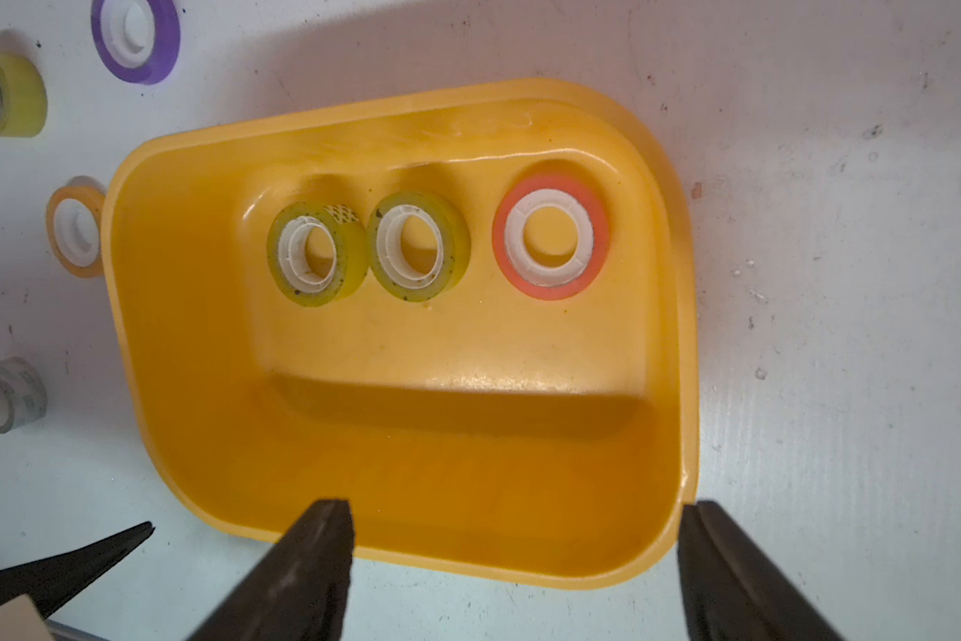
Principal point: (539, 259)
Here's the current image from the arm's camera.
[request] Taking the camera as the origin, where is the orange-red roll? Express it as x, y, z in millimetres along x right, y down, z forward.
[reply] (10, -11, 217)
